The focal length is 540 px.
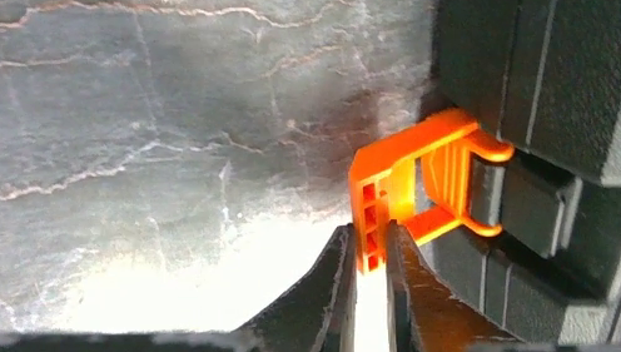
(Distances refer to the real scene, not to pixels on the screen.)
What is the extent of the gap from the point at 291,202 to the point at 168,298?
0.134 feet

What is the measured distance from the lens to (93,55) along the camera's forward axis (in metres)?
0.108

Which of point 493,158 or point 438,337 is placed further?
point 493,158

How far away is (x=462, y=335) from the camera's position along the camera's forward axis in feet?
0.244

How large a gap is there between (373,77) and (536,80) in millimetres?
45

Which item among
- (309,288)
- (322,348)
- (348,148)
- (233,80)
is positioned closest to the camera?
(322,348)

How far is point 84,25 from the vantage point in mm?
105

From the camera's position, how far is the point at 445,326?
7.9cm

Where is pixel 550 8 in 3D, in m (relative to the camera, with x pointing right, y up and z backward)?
(0.048, 0.034, -0.104)

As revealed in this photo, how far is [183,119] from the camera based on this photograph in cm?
12.4

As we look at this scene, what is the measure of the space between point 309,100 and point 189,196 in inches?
1.48

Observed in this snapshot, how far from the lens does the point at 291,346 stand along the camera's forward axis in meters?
0.073

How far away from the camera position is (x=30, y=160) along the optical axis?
0.370ft

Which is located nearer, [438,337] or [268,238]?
[438,337]

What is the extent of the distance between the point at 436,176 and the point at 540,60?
0.181ft

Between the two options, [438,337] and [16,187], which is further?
[16,187]

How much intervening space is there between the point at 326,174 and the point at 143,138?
5.3 centimetres

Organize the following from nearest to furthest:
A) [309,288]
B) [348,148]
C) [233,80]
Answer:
[309,288] < [233,80] < [348,148]

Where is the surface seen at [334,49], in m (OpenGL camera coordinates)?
(0.006, 0.031, -0.134)

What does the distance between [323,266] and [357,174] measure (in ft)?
0.104

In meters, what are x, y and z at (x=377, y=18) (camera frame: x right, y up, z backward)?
(0.017, 0.040, -0.136)

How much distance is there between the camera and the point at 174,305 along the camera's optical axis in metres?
0.151

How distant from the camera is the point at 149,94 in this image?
0.118 metres
